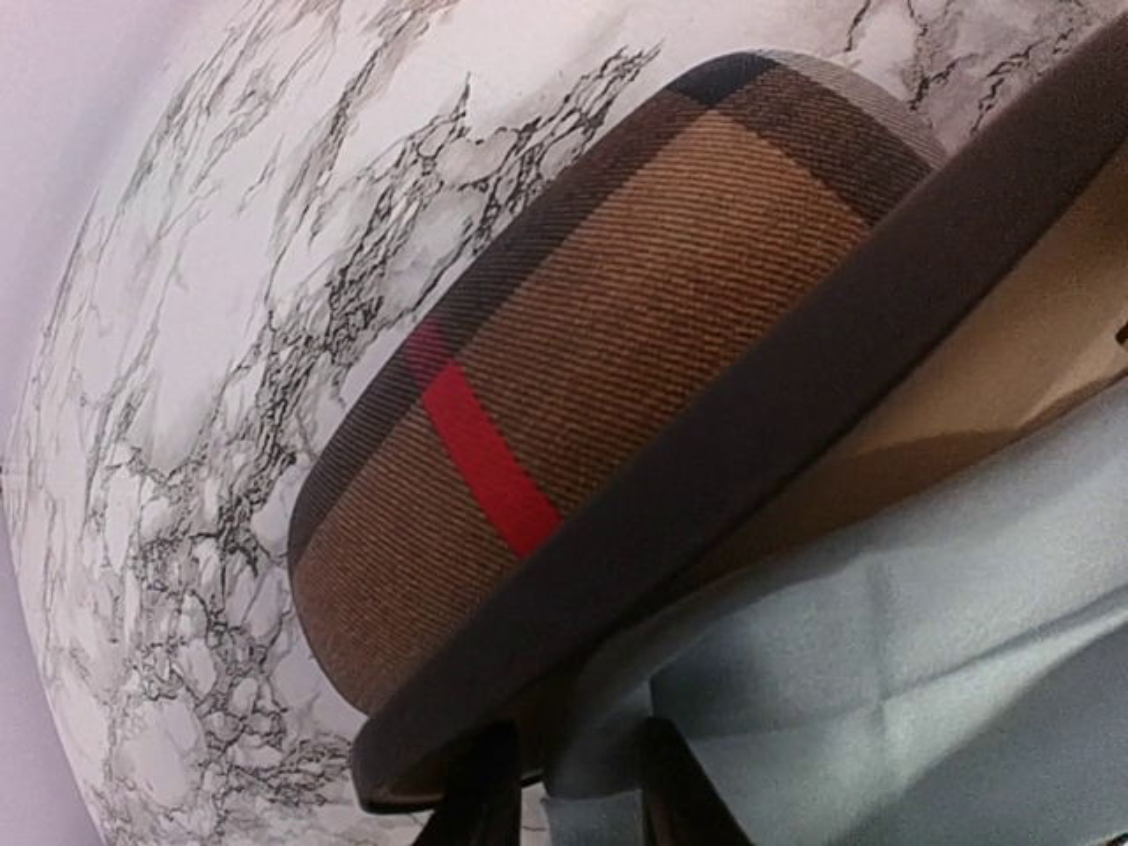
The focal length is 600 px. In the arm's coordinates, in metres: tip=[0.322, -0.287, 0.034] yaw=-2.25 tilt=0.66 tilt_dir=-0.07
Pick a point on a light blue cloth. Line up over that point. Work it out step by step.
Light blue cloth: at (922, 682)
Going straight down, the gripper lands at: (580, 745)
Offset right in the picture: about 0.057 m
Offset up in the picture: about 0.011 m
Picture right, in the arm's axes = (cos(yaw), sin(yaw)) = (cos(-2.25), sin(-2.25)) = (-0.628, -0.778)
Picture up, in the arm's axes = (-sin(yaw), cos(yaw)) = (0.778, -0.628)
Move = offset right * picture right + offset up * picture up = 0.057 * (-0.628, -0.778) + 0.011 * (0.778, -0.628) = (-0.027, -0.051) m
Target = tip + move = (0.322, -0.287) + (-0.027, -0.051) = (0.295, -0.338) m
Length of the move = sqrt((-0.027)^2 + (-0.051)^2) = 0.058 m
Already lined up (within 0.02 m)? 0.058 >= 0.02, so no
